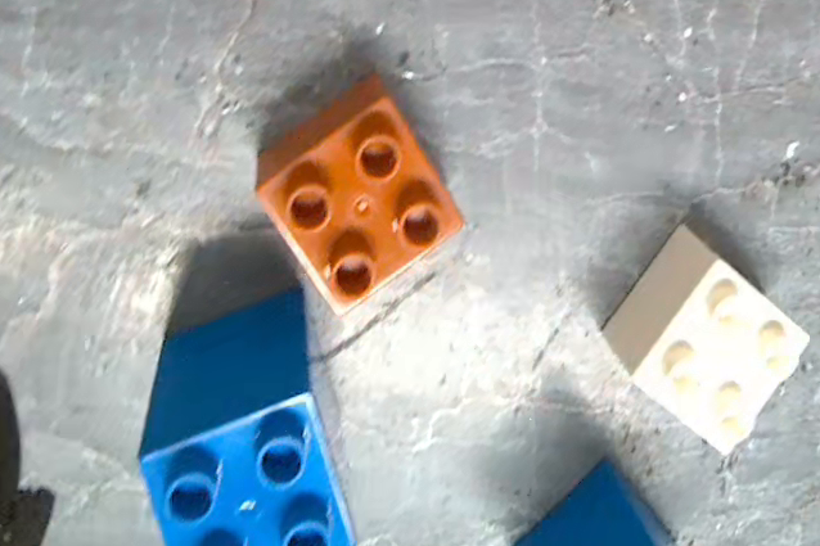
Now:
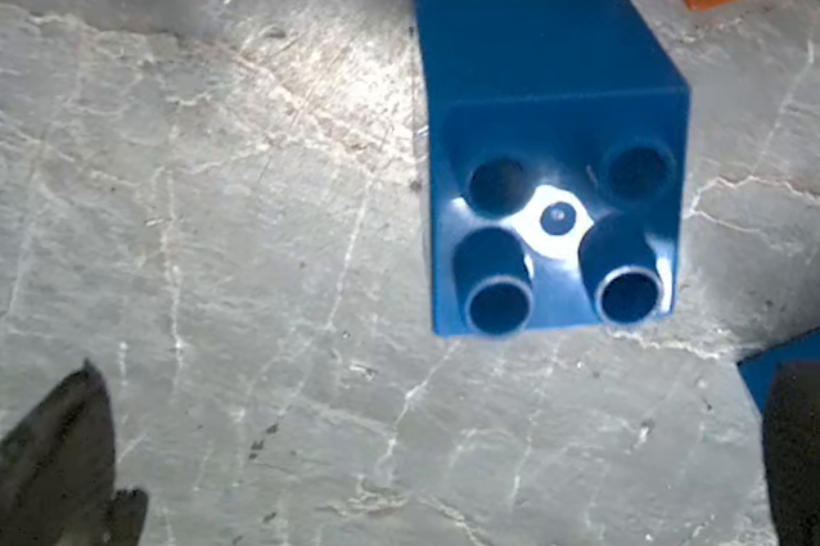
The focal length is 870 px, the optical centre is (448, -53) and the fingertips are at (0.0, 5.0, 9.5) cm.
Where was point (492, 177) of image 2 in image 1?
[186, 499]
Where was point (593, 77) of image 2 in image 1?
[253, 400]
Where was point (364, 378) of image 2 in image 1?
out of view
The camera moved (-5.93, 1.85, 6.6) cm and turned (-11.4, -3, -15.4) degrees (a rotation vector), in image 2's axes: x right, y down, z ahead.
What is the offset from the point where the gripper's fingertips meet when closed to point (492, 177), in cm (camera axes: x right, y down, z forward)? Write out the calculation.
Match in image 1: (186, 499)
Lens distortion: small
Without the rotation = (186, 499) rotated by (11.4, 3, 15.4) degrees = (154, 205)
Shift in x = 154 - 492 = -338 px
Pixels from centre = 154 - 448 = -294 px
Depth = (focal length * move right - pixels from centre * move ahead) / shift = (870 * (-5.93) - (-294) * 6.6) / (-338) = (-5159.1 - (-1940.4)) / (-338) = -3218.7 / (-338) = 9.5 cm
Right of the camera = (x - centre x) * depth / focal length = (492 - 448) * 9.5 / 870 = 0.5 cm
Down from the camera = (y - centre y) * depth / focal length = (177 - (-53)) * 9.5 / 870 = 2.5 cm
Offset = (right, down, depth) - fingertips = (0.5, 2.5, 9.5) - (0.0, 5.0, 9.5) = (0.5, -2.5, 0.0) cm
Between the fingers? no
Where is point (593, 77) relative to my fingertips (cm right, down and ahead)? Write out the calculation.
Match in image 1: (253, 400)
Lens distortion: small
Without the rotation = (253, 400) rotated by (11.4, 3, 15.4) degrees = (230, 141)
Shift in x = 230 - 593 = -363 px
Pixels from centre = 230 - 448 = -218 px
Depth = (focal length * move right - pixels from centre * move ahead) / shift = (870 * (-5.93) - (-218) * 6.6) / (-363) = (-5159.1 - (-1438.8)) / (-363) = -3720.3 / (-363) = 10.2 cm
Right of the camera = (x - centre x) * depth / focal length = (593 - 448) * 10.2 / 870 = 1.7 cm
Down from the camera = (y - centre y) * depth / focal length = (77 - (-53)) * 10.2 / 870 = 1.5 cm
Offset = (right, down, depth) - fingertips = (1.7, 1.5, 10.2) - (0.0, 5.0, 9.5) = (1.7, -3.5, 0.7) cm
Between the fingers? no
